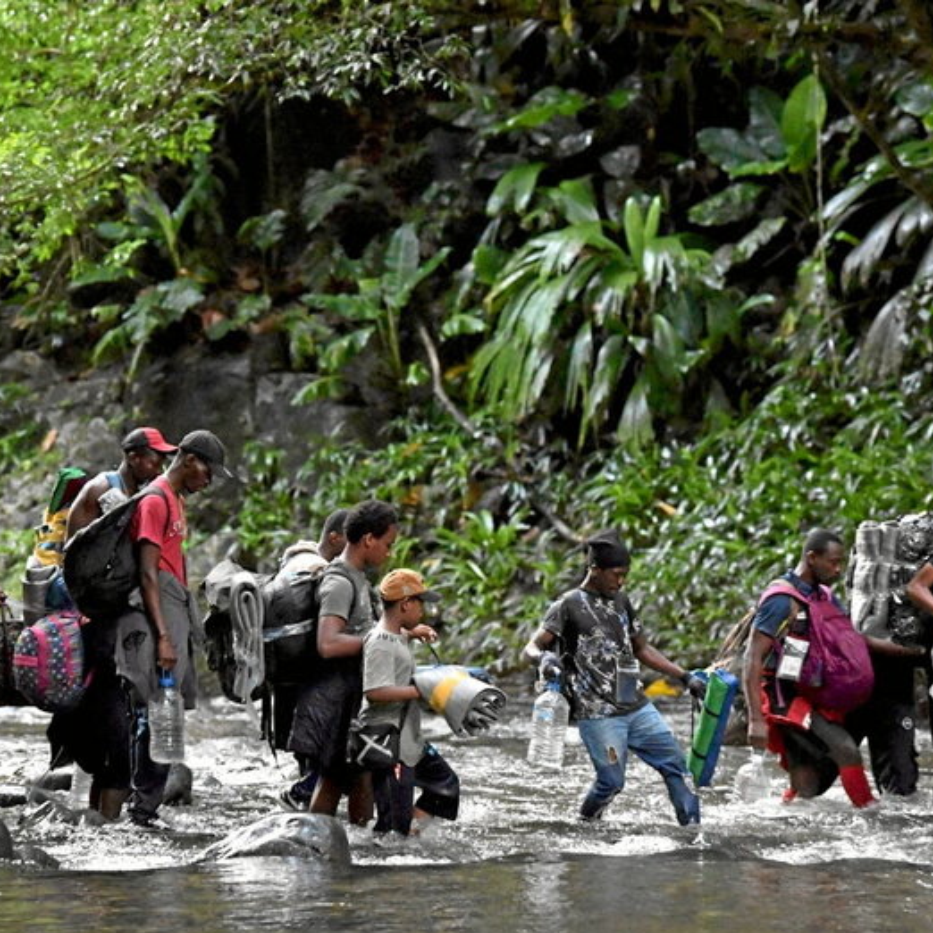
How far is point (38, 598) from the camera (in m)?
19.17
